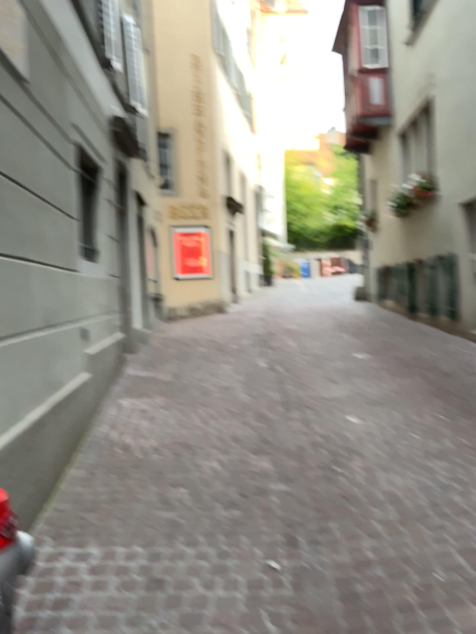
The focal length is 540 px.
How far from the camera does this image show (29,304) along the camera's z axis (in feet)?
9.76

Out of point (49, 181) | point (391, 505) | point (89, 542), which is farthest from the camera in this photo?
point (49, 181)

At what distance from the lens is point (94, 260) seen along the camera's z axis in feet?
16.0

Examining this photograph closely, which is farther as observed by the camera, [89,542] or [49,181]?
[49,181]

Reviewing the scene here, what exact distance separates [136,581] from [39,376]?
4.25 feet

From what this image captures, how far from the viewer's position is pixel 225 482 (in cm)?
331

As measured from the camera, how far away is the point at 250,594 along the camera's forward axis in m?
2.21

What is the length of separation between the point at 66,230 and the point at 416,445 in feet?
9.67

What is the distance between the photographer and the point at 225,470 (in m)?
3.50

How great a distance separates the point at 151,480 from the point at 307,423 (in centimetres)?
152

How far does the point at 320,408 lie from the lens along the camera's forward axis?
4766 mm

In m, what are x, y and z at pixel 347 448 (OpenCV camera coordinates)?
(0.77, 0.95, 3.81)

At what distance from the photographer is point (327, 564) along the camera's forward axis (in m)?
2.42

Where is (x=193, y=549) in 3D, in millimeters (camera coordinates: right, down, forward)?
(-217, 1119, 2549)

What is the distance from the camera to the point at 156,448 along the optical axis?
3916 mm

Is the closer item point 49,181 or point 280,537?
point 280,537

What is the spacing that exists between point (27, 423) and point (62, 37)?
9.84 ft

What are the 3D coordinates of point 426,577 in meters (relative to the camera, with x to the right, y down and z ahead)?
(0.79, 1.11, 2.26)

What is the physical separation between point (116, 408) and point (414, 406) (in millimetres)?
2637

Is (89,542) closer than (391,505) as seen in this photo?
Yes

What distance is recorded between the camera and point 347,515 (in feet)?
9.38

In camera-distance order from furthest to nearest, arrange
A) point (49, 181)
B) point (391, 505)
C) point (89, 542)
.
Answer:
point (49, 181)
point (391, 505)
point (89, 542)

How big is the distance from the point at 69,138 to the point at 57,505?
2.68 m
